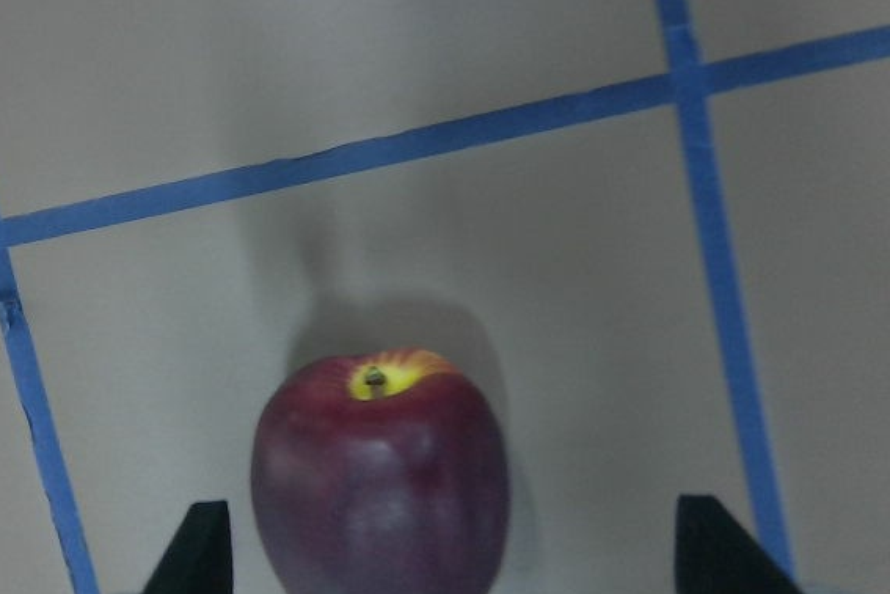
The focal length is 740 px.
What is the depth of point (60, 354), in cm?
26.3
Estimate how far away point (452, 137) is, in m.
0.242
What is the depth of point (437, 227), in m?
0.252
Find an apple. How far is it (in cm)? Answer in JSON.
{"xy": [382, 478], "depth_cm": 19.5}
